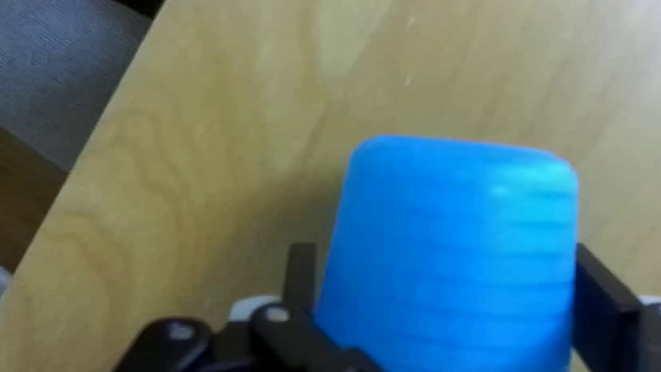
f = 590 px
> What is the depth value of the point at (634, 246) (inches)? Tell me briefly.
Measured from the camera, the point at (634, 246) is 7.4 inches away.
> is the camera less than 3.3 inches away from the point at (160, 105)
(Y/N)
N
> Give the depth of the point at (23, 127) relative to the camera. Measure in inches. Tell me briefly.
The z-distance from the camera to the point at (23, 127) is 40.6 inches.
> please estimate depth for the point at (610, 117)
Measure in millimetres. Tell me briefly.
Relative to the camera, the point at (610, 117) sits at a depth of 187 millimetres.
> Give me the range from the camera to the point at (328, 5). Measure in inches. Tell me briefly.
The range from the camera to the point at (328, 5) is 7.7 inches.
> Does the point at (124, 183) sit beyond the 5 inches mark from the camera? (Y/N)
Y
